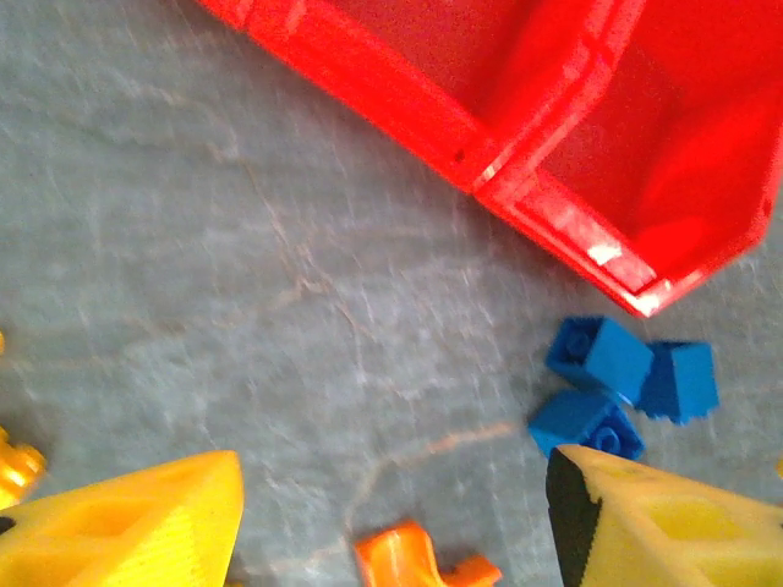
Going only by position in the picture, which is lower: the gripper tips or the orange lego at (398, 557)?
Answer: the orange lego at (398, 557)
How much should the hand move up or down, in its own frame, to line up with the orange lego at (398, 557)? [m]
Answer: down by 0.13 m
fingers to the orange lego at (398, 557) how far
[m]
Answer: roughly 0.16 m
